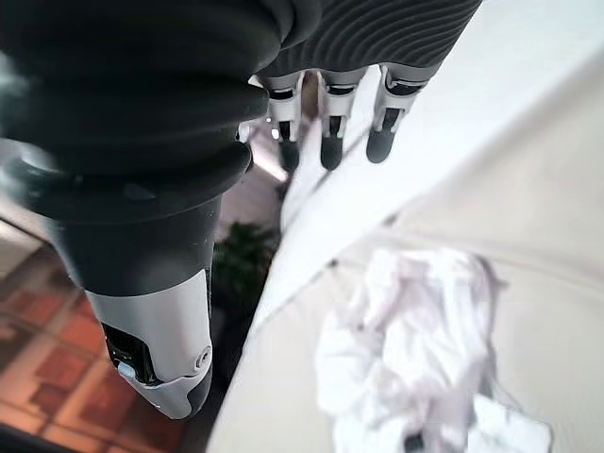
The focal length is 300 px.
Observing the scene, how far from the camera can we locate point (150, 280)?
6.7 centimetres

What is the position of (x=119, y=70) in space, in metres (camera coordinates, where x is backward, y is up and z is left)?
(-0.043, 0.025, 0.024)

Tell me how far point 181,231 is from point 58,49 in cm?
3.5

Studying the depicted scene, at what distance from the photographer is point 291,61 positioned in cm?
8.8

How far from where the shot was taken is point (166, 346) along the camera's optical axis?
0.258 ft

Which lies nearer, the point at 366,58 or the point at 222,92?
the point at 222,92

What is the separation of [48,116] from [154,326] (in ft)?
0.164

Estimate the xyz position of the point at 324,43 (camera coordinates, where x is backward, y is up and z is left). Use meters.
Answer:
(-0.081, 0.053, -0.010)

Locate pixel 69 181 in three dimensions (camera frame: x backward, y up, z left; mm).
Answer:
(-50, 10, 36)

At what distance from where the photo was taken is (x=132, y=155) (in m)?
0.050

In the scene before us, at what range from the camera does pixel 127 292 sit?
2.66 inches

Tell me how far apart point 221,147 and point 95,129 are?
0.87 inches

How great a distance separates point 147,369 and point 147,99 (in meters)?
0.069

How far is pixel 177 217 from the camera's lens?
6.2 cm

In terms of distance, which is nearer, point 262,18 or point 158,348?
point 262,18

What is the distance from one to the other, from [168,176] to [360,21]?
0.061 m

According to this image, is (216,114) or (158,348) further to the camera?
(158,348)

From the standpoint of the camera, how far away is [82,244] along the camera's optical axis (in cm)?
6.0

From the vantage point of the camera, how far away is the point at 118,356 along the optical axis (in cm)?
8.0

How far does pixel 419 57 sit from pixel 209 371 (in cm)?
11.5

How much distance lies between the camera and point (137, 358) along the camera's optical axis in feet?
0.259
